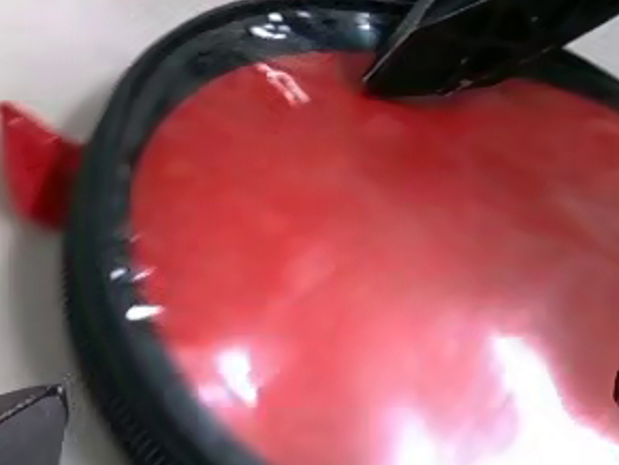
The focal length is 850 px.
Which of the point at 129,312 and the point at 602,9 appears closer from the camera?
the point at 129,312

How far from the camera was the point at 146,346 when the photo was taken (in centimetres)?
13.0

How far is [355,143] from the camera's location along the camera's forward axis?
187mm

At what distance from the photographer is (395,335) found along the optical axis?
15.6 centimetres

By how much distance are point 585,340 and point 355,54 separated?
0.280ft

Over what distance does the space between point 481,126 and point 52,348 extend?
0.117m

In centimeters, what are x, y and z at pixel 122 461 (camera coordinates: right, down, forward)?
(-3.2, 3.9, 13.8)

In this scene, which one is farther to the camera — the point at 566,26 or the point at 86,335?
the point at 566,26

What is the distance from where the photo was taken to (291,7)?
0.661 feet

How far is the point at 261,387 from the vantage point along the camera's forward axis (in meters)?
0.135

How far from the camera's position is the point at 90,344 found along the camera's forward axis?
13.1cm

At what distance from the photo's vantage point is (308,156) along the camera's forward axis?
7.04 inches

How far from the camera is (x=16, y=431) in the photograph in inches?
3.31

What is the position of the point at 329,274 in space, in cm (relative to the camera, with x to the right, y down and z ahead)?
(0.4, 0.8, 15.9)

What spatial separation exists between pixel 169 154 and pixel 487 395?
75 millimetres

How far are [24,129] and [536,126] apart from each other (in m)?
0.125

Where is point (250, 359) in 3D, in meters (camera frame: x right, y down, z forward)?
(-0.010, 0.021, 0.138)

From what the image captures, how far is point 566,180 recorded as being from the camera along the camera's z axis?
0.692 ft
